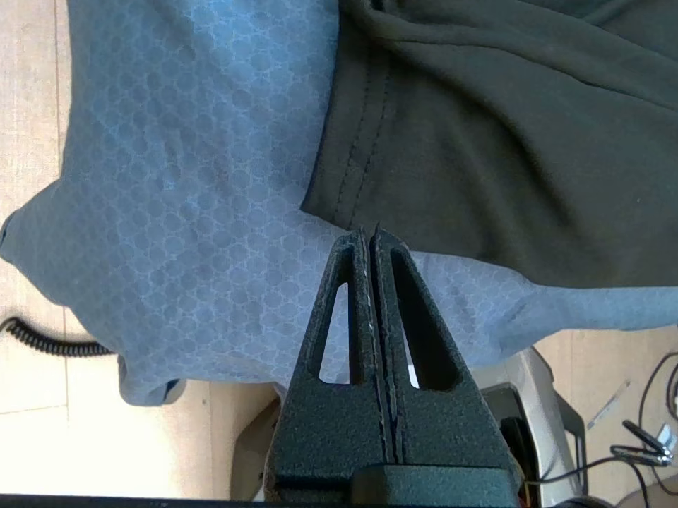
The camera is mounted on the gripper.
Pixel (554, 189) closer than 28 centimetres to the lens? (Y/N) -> Y
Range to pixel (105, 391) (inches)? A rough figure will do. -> roughly 26 inches
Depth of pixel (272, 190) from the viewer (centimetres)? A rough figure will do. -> roughly 17 centimetres
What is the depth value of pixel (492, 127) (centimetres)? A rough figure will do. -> roughly 17 centimetres
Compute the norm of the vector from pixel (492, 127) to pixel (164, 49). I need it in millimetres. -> roughly 124 millimetres
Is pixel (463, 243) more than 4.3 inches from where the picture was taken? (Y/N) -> Y
